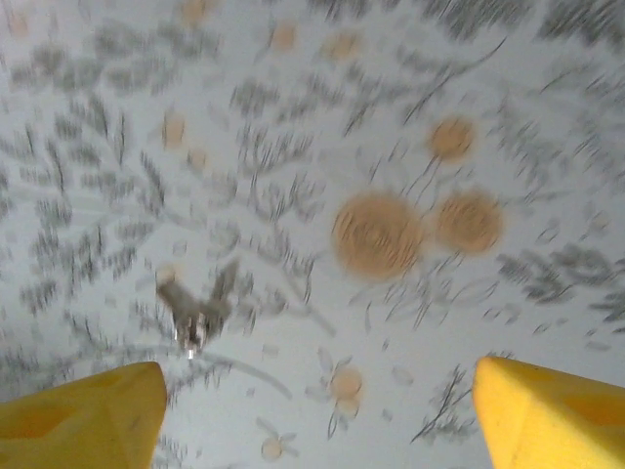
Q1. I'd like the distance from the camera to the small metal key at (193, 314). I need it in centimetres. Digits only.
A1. 17.1

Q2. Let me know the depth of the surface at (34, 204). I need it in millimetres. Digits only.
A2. 180

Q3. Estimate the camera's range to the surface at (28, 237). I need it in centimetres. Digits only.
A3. 17.8

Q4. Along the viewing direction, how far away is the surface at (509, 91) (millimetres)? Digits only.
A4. 174

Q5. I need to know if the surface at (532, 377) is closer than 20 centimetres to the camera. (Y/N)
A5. Y.

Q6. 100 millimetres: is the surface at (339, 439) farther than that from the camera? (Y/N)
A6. Y.

